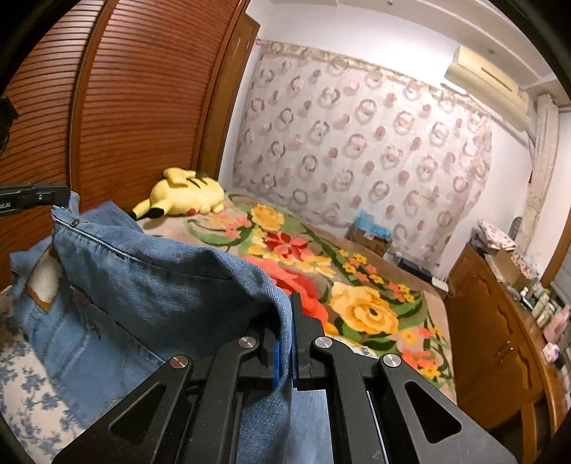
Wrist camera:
Q1. When you look at this picture and think about how far things are from the camera, which would you say is nearer, the spot at pixel (461,179) or the spot at pixel (257,154)?
A1. the spot at pixel (461,179)

Q2. Estimate the distance from the camera to the spot at pixel (381,201).
A2. 5.8 feet

Q3. Which would the camera see as farther away: the spot at pixel (375,136) or the spot at pixel (431,296)?
A3. the spot at pixel (375,136)

